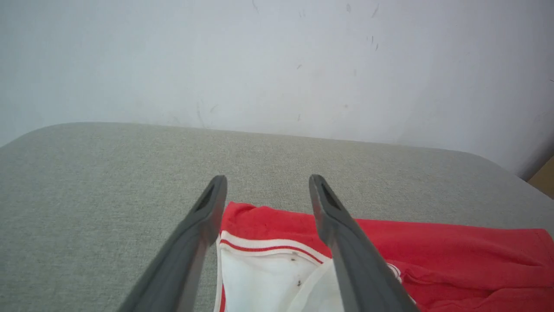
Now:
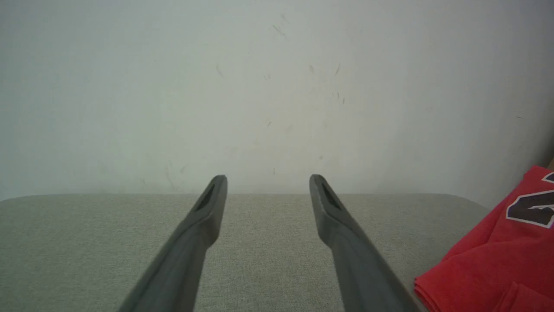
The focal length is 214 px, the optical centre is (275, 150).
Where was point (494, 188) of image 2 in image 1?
[509, 153]
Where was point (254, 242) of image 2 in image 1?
[288, 165]
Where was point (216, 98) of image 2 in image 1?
[248, 35]
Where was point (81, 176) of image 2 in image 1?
[118, 109]
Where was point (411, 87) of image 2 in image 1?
[447, 37]
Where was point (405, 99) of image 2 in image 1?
[439, 50]
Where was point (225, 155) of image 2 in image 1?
[253, 96]
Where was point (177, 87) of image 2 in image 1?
[211, 21]
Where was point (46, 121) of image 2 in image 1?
[84, 52]
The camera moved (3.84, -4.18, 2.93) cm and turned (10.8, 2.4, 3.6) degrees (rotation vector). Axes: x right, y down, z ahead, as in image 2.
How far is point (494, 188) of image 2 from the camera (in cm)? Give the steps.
In image 1: (509, 153)
Lens distortion: too large to triangulate
Depth: about 75.8 cm
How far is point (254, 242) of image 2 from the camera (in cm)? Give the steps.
In image 1: (288, 165)
Lens distortion: small
Without the rotation = (288, 165) rotated by (-10.8, -2.4, -3.6) degrees = (282, 206)
Parallax in y = 206 - 242 = -36 px
Pixels from centre = 206 - 150 = 56 px
Depth = (focal length * move down - pixels from centre * move ahead) / parallax = (214 * (-4.18) - 56 * 2.93) / (-36) = (-894.52 - 164.08) / (-36) = -1058.6 / (-36) = 29.4 cm
